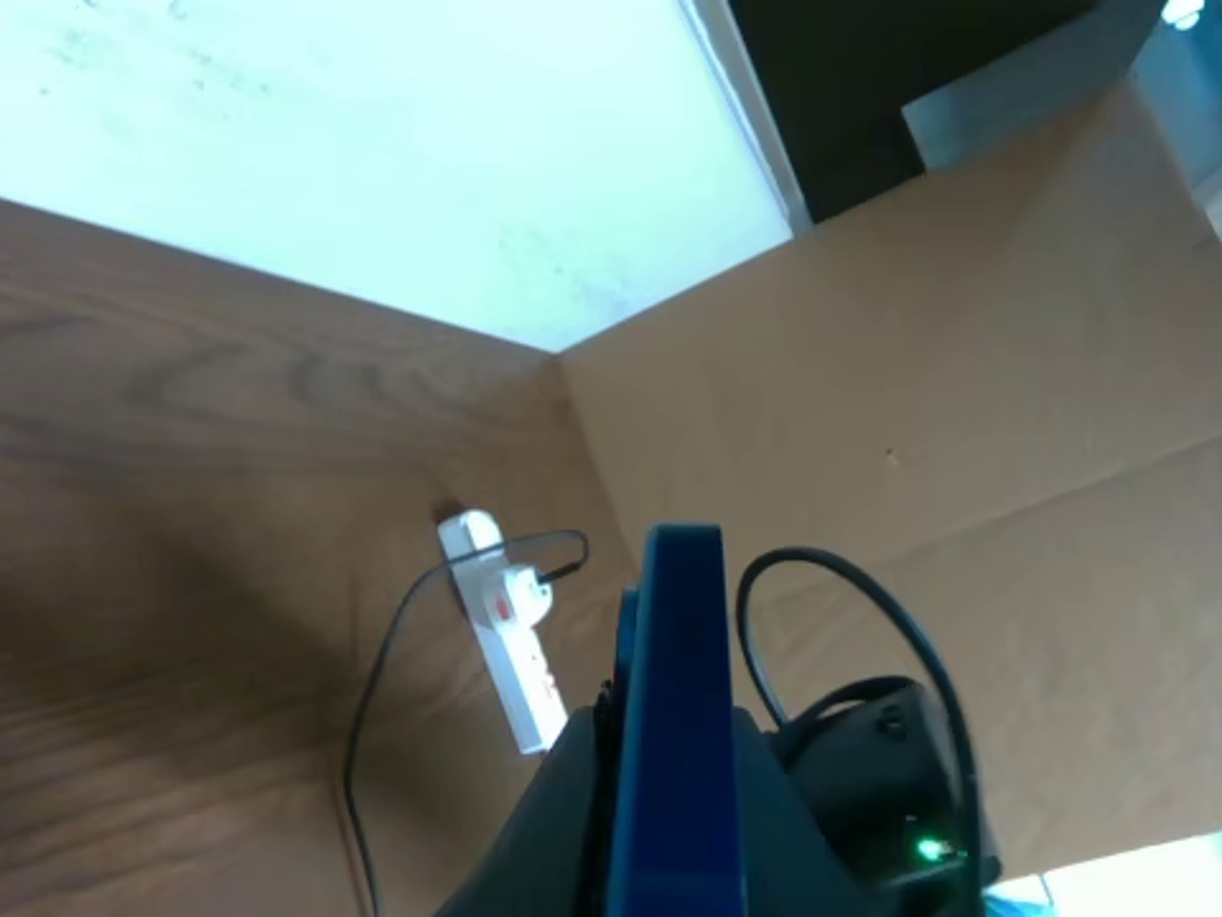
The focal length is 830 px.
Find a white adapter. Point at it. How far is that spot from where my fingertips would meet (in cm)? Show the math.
Where the fingertips would meet: pixel (659, 752), depth: about 9.5 cm
White adapter: pixel (505, 597), depth: about 67.0 cm
Forward = object depth - fingertip depth = 67.0 - 9.5 = 57.5 cm
Right of the fingertips: about -13.1 cm
Down from the fingertips: about 7.8 cm
Distance = sqrt(forward^2 + right^2 + down^2) = sqrt(57.5^2 + (-13.1)^2 + 7.8^2) = 59.5 cm
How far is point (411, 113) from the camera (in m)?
0.500
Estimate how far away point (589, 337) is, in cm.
112.2
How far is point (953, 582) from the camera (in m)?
0.966
